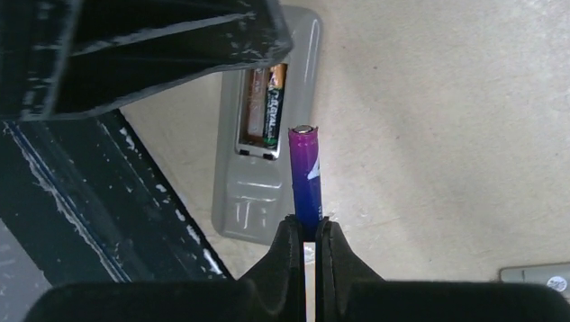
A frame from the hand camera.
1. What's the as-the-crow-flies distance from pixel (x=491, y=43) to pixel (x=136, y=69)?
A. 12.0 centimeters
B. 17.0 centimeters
B.
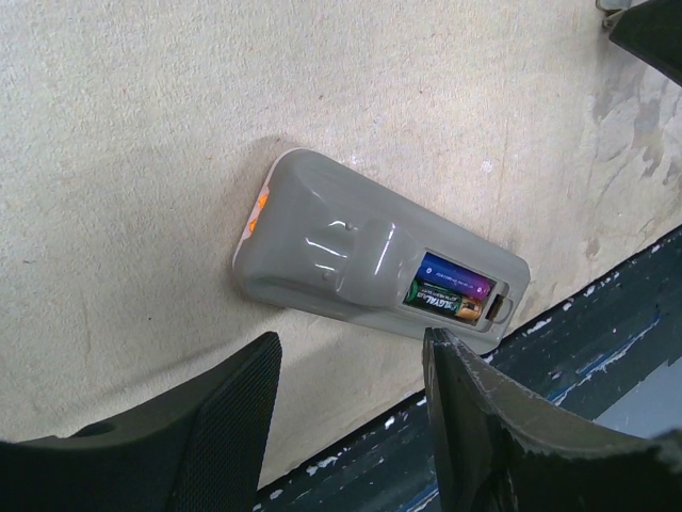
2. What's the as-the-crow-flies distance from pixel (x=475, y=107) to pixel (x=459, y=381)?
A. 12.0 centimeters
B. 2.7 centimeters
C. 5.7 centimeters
A.
